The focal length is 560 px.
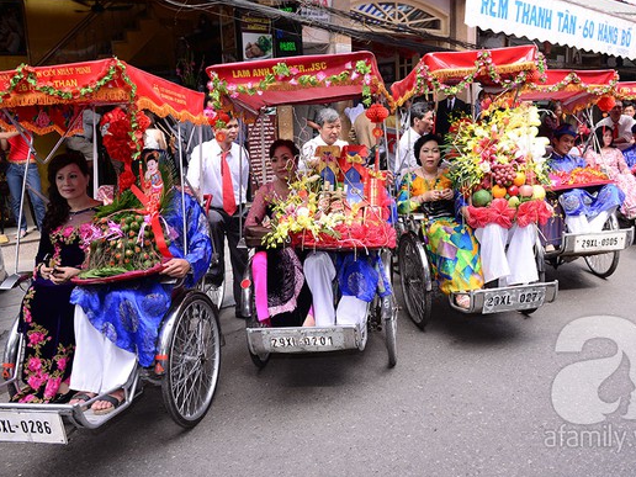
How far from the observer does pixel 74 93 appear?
3.09m

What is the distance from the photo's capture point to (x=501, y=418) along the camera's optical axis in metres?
3.41

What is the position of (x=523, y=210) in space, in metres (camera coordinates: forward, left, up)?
(4.57, -1.68, 0.23)

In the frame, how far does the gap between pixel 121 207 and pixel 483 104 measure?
11.1 feet

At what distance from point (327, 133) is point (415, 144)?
94 cm

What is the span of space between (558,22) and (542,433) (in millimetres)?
8754

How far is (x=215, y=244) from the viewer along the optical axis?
5.38 metres

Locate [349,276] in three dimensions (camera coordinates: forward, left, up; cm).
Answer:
(395, -22, -27)

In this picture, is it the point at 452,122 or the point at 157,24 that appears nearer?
the point at 452,122

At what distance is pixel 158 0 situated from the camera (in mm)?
9031

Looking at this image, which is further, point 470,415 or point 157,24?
point 157,24

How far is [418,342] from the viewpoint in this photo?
475cm

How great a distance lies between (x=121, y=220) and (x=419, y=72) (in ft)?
8.36

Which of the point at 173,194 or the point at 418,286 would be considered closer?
the point at 173,194

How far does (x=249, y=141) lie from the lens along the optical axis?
828cm

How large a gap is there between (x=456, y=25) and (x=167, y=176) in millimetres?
9918

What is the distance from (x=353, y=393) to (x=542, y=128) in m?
4.54

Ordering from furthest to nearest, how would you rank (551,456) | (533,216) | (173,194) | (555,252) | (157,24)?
(157,24), (555,252), (533,216), (173,194), (551,456)

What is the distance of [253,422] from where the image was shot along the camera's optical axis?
356 centimetres

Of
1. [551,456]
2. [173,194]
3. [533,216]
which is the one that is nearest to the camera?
[551,456]

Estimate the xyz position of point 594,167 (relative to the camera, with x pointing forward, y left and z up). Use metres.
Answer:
(6.43, -3.19, 0.82)

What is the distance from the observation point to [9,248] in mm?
7401

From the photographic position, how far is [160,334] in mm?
3216
